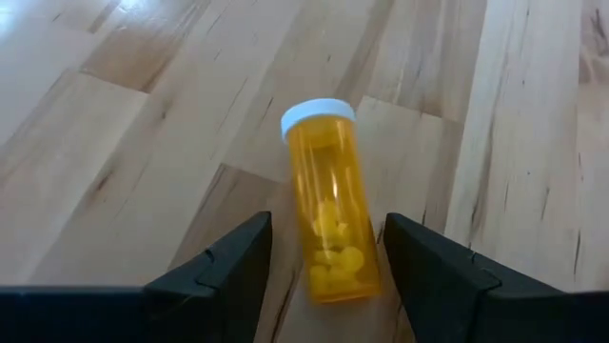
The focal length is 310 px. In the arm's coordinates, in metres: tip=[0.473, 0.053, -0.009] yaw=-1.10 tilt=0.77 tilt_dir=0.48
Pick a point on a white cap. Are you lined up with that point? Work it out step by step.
White cap: at (318, 108)
Spot straight below the gripper: (335, 227)
Gap right in the image ≈ -0.006 m
Gap up in the image ≈ 0.033 m
Image right, in the arm's axes = (cos(yaw), sin(yaw)) = (cos(-1.10), sin(-1.10)) = (0.454, -0.891)
Image up, in the arm's axes = (-sin(yaw), cos(yaw)) = (0.891, 0.454)
Move = gap right × image right + gap up × image up = -0.006 × (0.454, -0.891) + 0.033 × (0.891, 0.454) = (0.027, 0.020) m
Target = tip + move = (0.473, 0.053) + (0.027, 0.020) = (0.500, 0.073) m
Length of the move = √(0.027² + 0.020²) = 0.034 m
Lined up (within 0.02 m)? 0.034 ≥ 0.02, so no
